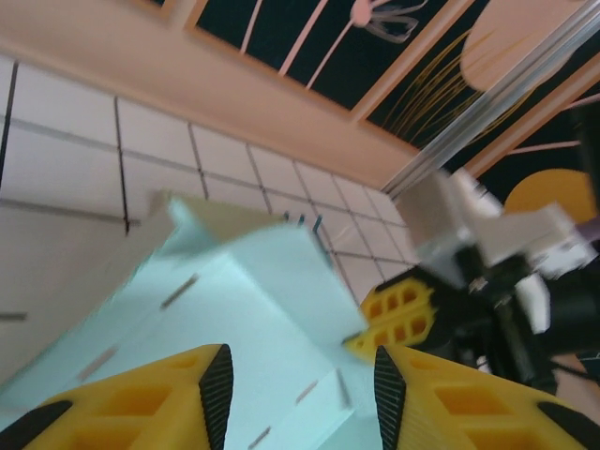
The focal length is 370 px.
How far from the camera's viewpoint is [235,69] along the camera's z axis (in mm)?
527

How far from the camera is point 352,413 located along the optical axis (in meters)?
0.278

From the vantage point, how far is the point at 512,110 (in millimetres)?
746

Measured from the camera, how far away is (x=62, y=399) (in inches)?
2.56

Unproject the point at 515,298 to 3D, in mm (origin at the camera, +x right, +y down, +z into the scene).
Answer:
(104, 34, 176)

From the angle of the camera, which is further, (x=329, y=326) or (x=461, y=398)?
(x=329, y=326)

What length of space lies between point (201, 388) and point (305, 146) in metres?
0.651

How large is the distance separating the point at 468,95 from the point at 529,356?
701 mm

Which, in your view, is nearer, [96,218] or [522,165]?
[96,218]

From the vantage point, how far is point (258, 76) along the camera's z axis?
0.547 metres

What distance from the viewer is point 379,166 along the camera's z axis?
82.5cm

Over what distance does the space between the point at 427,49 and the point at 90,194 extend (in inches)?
22.07

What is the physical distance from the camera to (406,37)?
582 millimetres

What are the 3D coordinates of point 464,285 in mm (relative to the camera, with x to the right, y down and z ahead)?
(72, 25, 160)

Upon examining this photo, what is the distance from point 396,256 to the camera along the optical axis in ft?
2.225

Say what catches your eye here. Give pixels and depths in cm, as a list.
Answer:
- blue panel [234,300]: 19.0 cm

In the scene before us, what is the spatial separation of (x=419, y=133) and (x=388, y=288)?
63.6cm

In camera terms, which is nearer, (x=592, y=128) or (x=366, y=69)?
(x=592, y=128)
